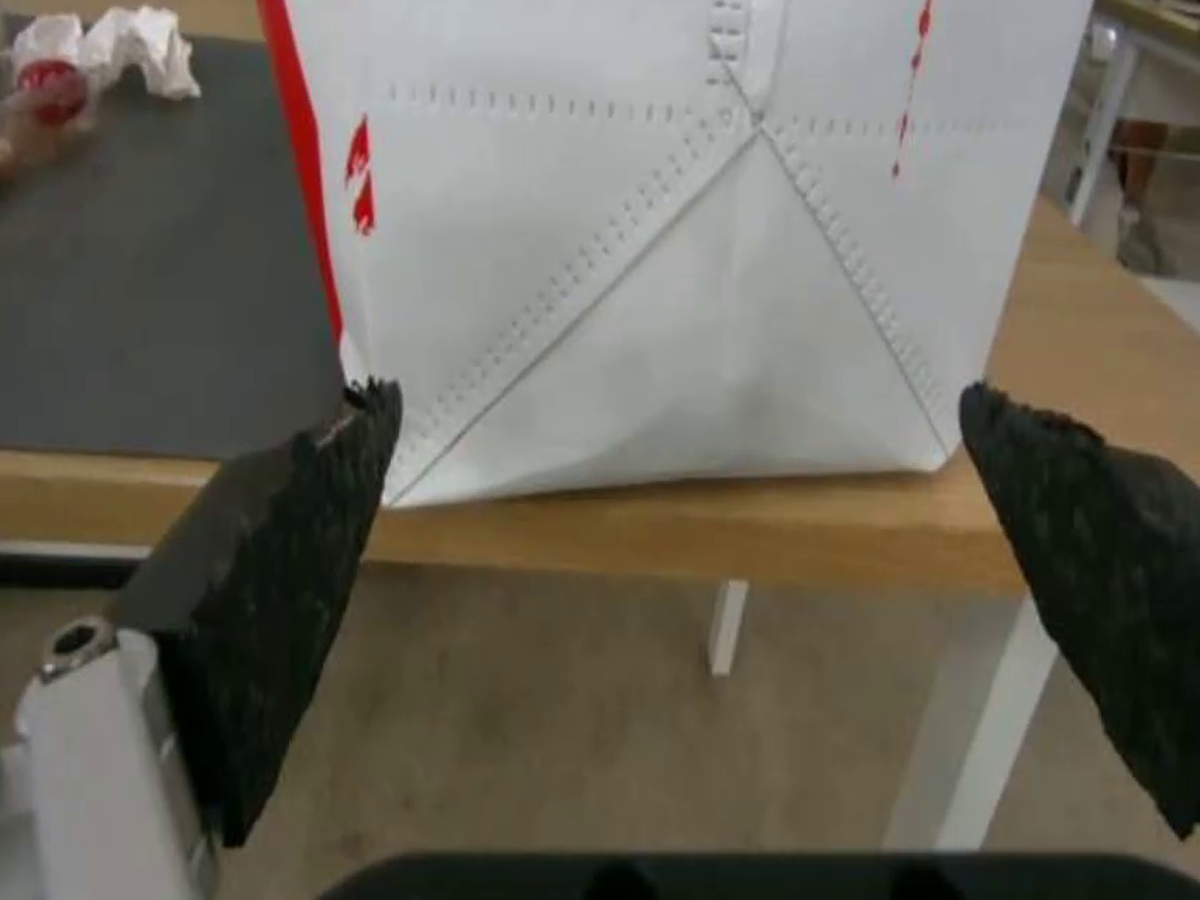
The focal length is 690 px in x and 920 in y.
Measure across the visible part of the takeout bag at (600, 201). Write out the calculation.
Real size ≈ 22.4 cm
Opposite edges: (308, 201), (1032, 201)
Apparent size = 1032 - 308 = 724 px
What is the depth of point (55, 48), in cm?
42.8
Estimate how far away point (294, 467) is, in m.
0.09
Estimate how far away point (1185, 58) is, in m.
1.01
